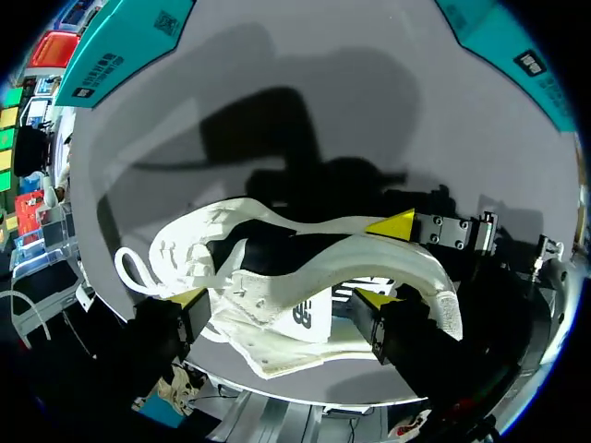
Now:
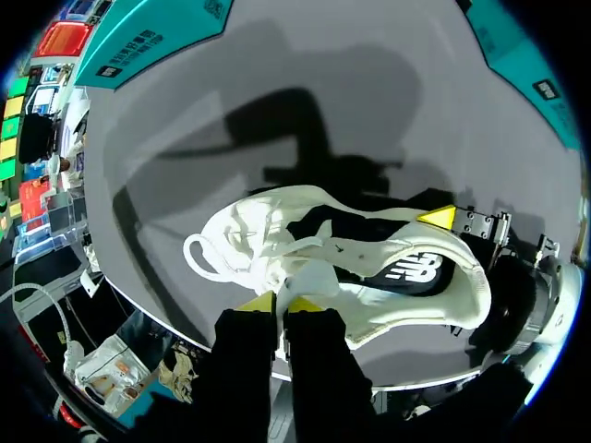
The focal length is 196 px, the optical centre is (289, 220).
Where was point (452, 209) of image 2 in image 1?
[411, 214]
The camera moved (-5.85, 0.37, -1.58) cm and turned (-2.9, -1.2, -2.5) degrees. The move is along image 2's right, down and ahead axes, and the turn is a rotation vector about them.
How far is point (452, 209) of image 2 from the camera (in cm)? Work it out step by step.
Match in image 1: (411, 214)
Lens distortion: too large to triangulate
Depth ≈ 12.3 cm
